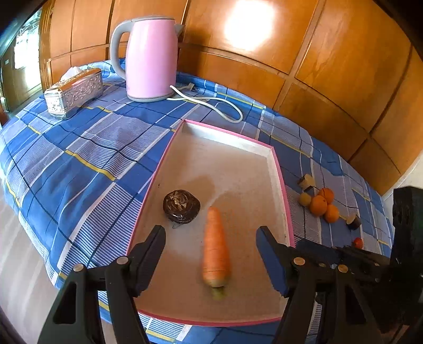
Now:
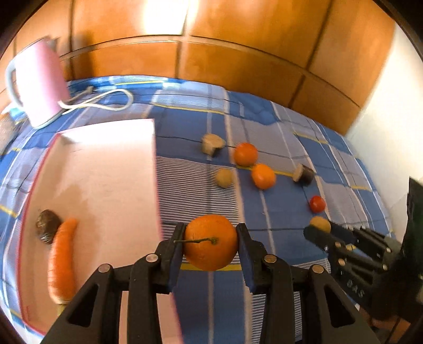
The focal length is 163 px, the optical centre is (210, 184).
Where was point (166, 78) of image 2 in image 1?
[265, 107]
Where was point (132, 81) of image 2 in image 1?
[236, 96]
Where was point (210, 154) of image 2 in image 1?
[304, 189]
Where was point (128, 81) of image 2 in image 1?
[232, 95]
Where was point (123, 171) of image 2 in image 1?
[251, 182]
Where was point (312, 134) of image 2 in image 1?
[361, 190]
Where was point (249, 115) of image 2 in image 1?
[324, 163]
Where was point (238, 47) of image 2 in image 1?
[328, 102]
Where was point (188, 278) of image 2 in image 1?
hidden
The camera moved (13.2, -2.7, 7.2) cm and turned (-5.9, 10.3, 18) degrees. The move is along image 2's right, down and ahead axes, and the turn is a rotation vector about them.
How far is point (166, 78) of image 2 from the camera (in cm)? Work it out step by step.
Match in image 1: (265, 107)
Lens distortion: too large to triangulate
Estimated depth ≈ 39.2 cm
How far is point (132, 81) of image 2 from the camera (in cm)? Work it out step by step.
Match in image 1: (236, 96)
Lens distortion: too large to triangulate
Estimated depth ≈ 37.2 cm
